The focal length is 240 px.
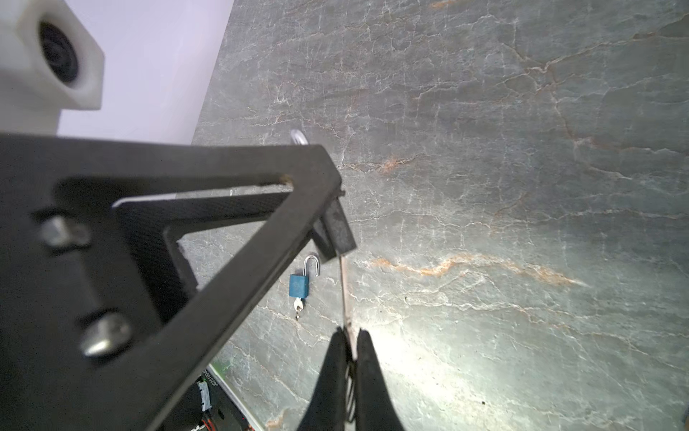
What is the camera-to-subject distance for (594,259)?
18.0cm

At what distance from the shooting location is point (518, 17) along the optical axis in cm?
22.3

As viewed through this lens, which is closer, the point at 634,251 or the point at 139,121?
the point at 634,251

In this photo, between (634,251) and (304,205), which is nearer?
(304,205)

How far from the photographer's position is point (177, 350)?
0.159 feet

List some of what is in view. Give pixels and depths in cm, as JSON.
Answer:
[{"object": "blue padlock", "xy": [299, 286], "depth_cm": 29.6}]

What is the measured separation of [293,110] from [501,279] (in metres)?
0.32

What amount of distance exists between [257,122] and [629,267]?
440 mm

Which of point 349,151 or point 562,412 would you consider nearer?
point 562,412

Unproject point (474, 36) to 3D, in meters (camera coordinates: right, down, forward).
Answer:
(0.126, -0.159, 0.240)

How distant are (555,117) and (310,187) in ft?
0.76

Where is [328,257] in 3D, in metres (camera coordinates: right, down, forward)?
(-0.007, 0.016, 0.083)

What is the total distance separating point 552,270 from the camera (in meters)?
0.19

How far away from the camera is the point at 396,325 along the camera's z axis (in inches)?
9.57

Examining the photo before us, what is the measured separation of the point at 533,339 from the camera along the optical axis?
0.627 feet

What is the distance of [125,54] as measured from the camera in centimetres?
40.5

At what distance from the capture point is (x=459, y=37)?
24.8cm

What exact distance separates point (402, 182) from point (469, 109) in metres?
0.09
